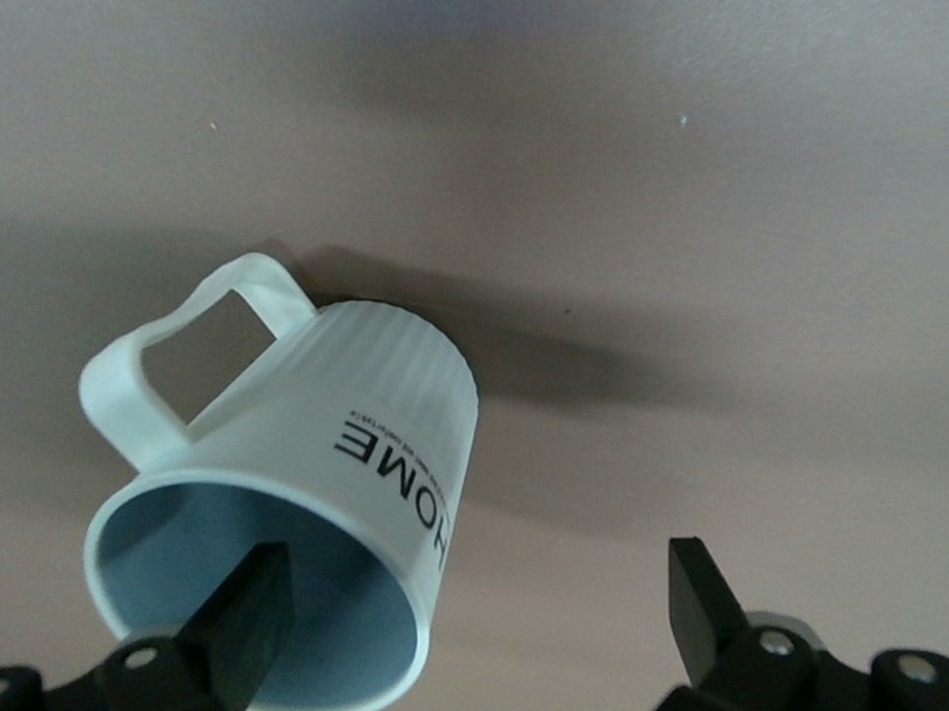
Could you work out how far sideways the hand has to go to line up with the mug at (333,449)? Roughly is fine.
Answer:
Left 0.04 m.
